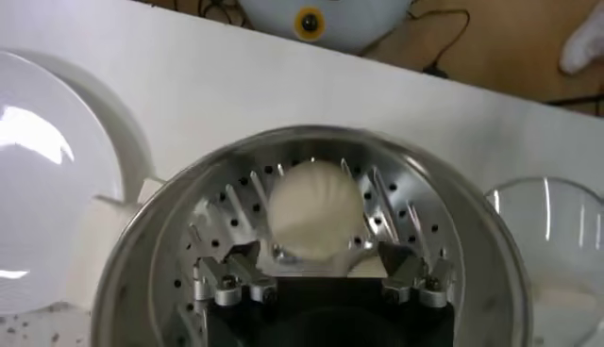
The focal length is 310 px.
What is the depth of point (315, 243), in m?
0.22
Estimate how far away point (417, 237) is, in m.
0.28
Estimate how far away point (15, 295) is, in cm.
39.6
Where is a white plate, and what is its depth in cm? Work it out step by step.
Pixel: (59, 164)
Edge pixels: (61, 81), (61, 297)
Apparent size = 297 - 81 = 216 px
Real size ~ 27.1 cm
Distance = focal length * real size / apparent size = 310 * 27.1 / 216 = 38.9 cm
